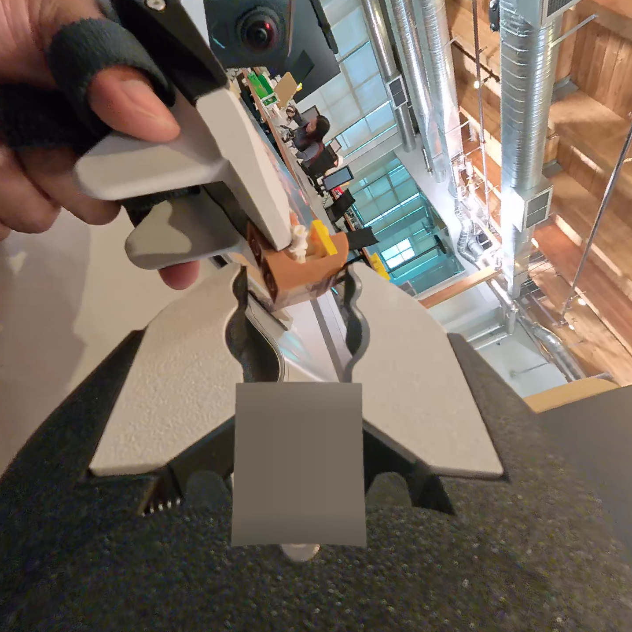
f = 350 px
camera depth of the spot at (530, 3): 89.4 inches
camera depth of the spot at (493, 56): 162.8 inches
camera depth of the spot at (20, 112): 4.5 inches
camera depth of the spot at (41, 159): 4.8 inches
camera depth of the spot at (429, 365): 3.4 inches
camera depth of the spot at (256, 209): 4.6 inches
